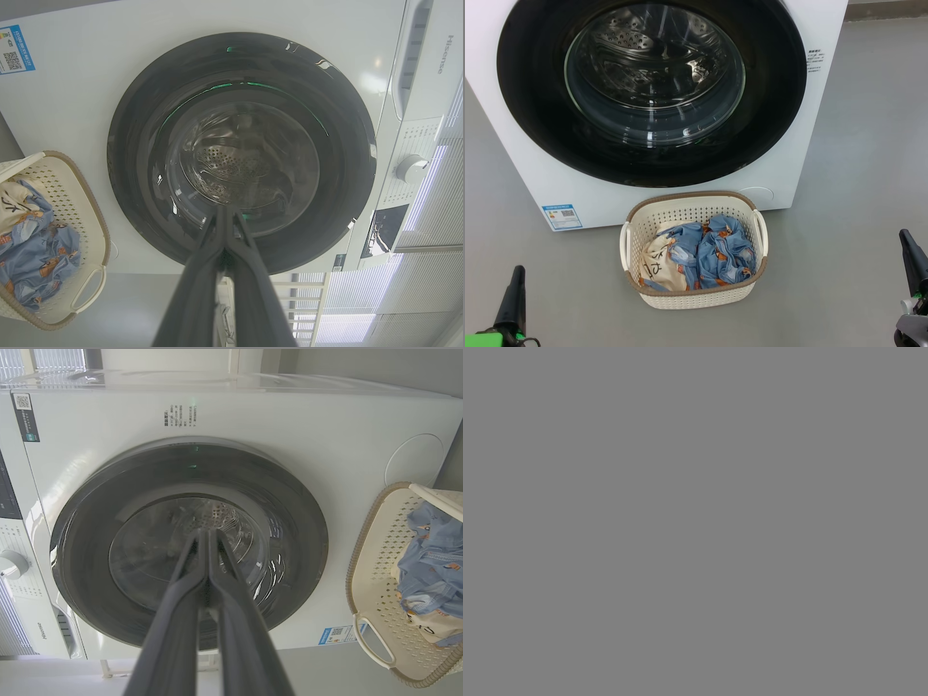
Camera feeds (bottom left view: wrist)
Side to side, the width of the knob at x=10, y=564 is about 0.053 m.
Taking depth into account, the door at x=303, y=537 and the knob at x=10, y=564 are 0.517 m apart.
